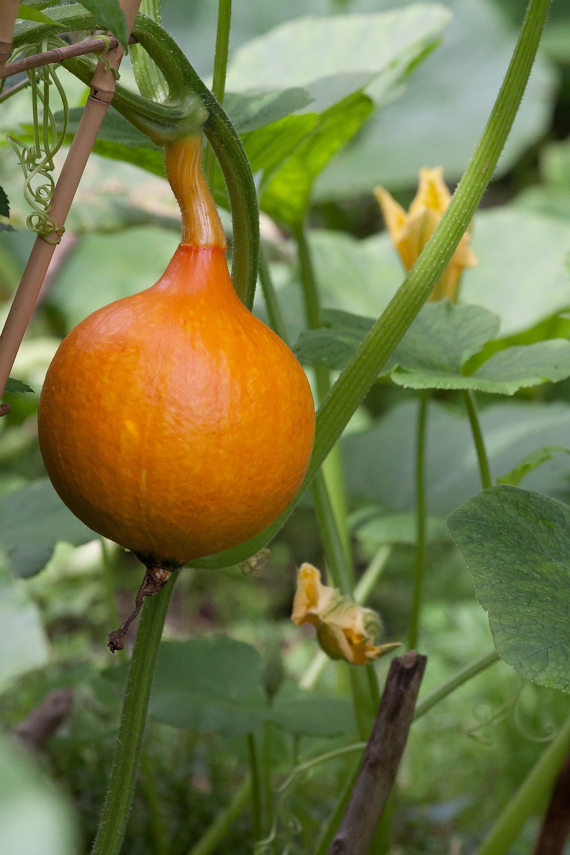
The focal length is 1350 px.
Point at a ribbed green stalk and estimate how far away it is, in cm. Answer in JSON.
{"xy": [420, 522], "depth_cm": 119.2}
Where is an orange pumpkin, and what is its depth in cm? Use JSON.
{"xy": [178, 405], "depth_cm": 72.0}
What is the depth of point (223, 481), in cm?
73.2
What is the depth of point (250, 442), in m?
0.735
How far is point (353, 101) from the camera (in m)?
1.176
